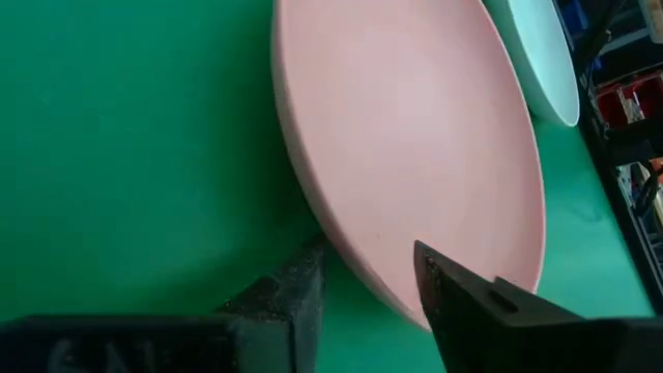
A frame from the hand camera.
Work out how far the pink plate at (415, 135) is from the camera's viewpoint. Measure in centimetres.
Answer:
Close to 17.6 cm.
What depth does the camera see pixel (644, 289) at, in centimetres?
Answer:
Estimated at 49.2 cm.
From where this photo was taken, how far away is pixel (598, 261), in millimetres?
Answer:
368 mm or so.
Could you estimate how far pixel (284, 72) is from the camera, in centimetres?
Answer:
9.2 cm, roughly.
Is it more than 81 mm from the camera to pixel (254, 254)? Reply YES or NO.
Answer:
YES
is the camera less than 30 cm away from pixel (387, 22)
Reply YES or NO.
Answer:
YES
